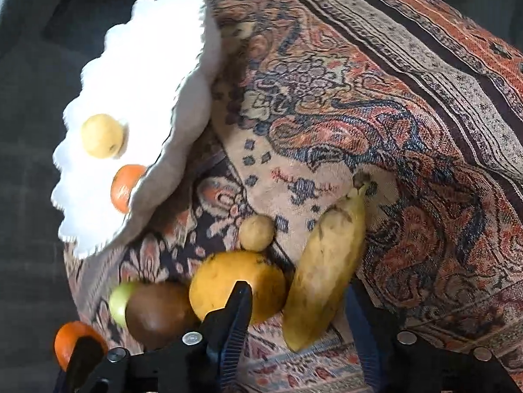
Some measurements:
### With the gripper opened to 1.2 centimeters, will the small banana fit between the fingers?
no

